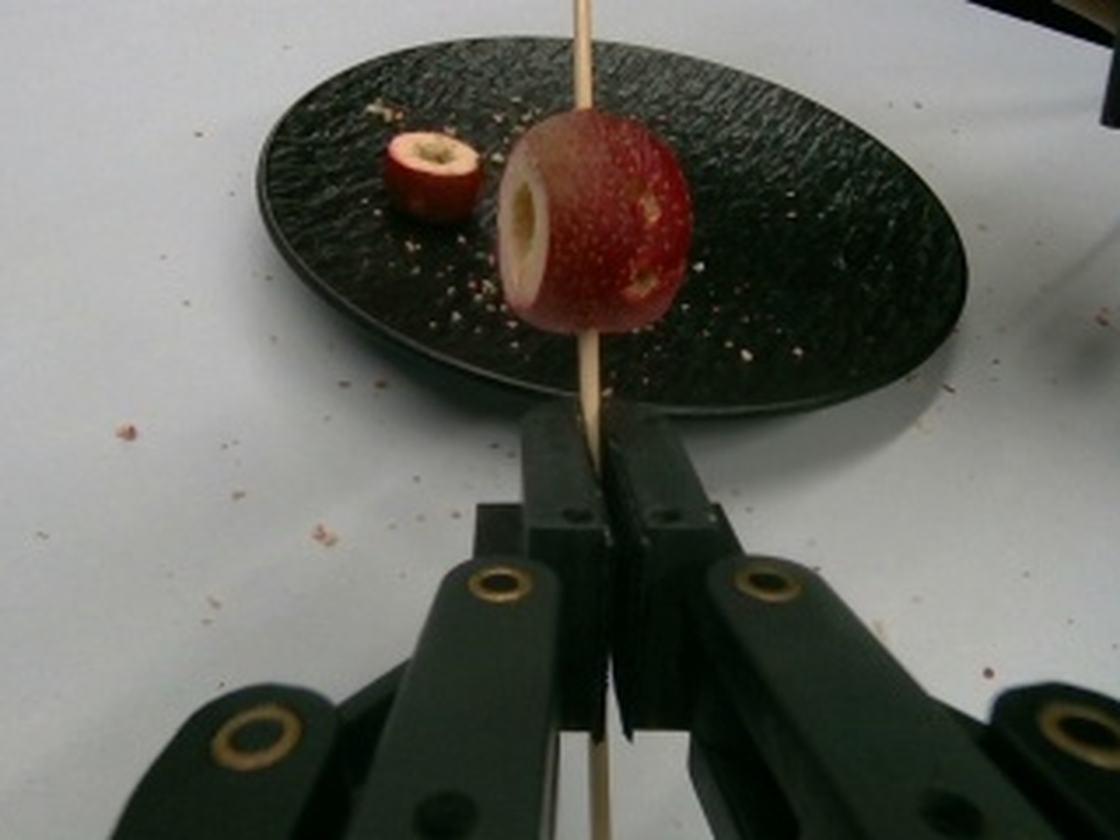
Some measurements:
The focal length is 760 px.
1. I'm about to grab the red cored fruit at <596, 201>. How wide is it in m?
0.02 metres
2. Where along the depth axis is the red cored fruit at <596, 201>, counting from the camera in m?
0.08 metres
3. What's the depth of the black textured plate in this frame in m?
0.21 metres
